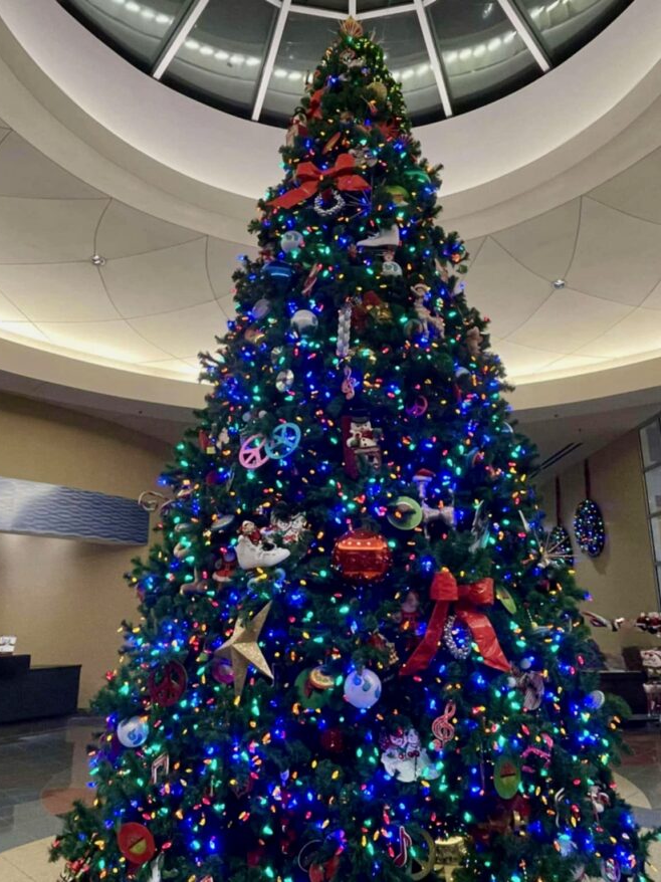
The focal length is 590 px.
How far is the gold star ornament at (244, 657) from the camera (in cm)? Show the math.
Opposite edges: (268, 602), (236, 702)
Actual span ≈ 35.0 cm
Span in the image = √((268 - 236)² + (702 - 602)²) = 105 px
Distance from the camera = focal length · actual span / span in the image = 590 · 35.0 / 105 = 196.7 cm
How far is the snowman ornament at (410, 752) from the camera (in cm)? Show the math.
Opposite edges: (396, 731), (428, 780)
Actual span ≈ 18.6 cm
Span in the image = √((428 - 396)² + (780 - 731)²) = 59 px
Distance from the camera = focal length · actual span / span in the image = 590 · 18.6 / 59 = 186.0 cm
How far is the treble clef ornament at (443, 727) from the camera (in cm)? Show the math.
Opposite edges: (446, 703), (445, 745)
Actual span ≈ 13.6 cm
Span in the image = √((446 - 445)² + (745 - 703)²) = 42 px
Distance from the camera = focal length · actual span / span in the image = 590 · 13.6 / 42 = 191.0 cm
